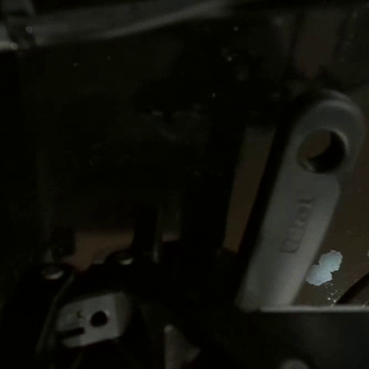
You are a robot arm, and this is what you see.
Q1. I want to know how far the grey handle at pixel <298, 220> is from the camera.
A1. Roughly 0.154 m.

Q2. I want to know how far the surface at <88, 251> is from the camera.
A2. Roughly 0.286 m.

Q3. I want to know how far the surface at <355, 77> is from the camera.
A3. Roughly 0.240 m.

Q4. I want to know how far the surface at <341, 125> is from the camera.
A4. Roughly 0.138 m.

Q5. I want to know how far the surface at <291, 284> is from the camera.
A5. Roughly 0.170 m.

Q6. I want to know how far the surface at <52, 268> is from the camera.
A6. Roughly 0.109 m.

